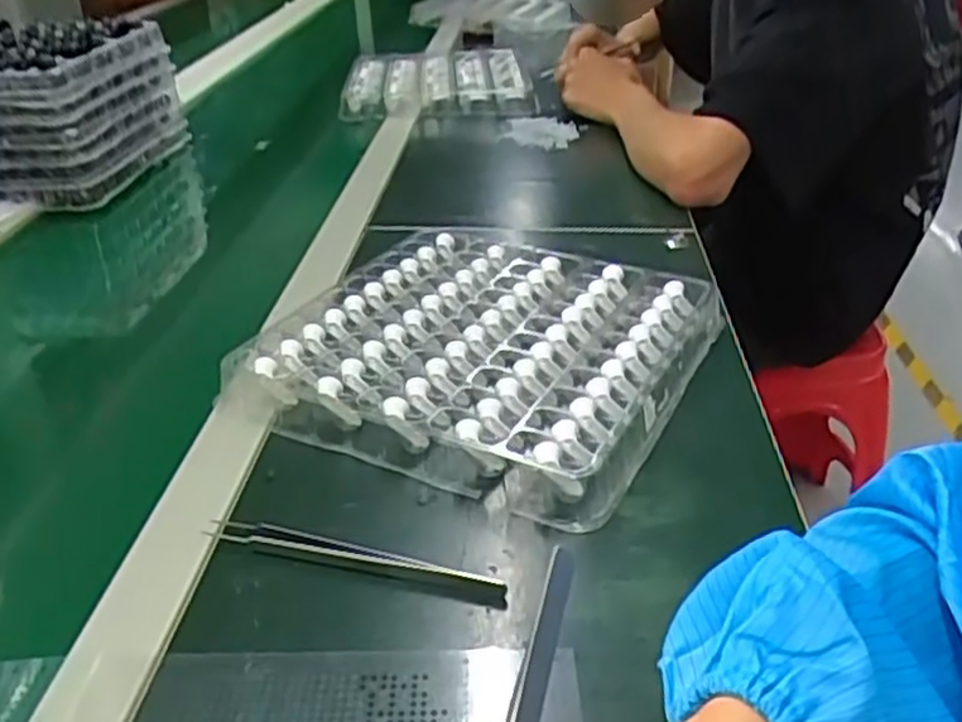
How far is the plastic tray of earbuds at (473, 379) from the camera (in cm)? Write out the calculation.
Edges: (225, 357), (626, 491)
Actual size across the line of sight ≈ 28.3 cm
Apparent size = √((626 − 225)² + (491 − 357)²) = 423 px
Focal length ≈ 860 px
Depth = focal length × actual size ÷ apparent size = 860 × 28.3 ÷ 423 = 57.5 cm
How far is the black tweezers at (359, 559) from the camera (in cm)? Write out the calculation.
Edges: (219, 526), (505, 594)
Actual size across the line of sight ≈ 14.5 cm
Apparent size = √((505 − 219)² + (594 − 526)²) = 294 px
Depth = focal length × actual size ÷ apparent size = 860 × 14.5 ÷ 294 = 42.4 cm
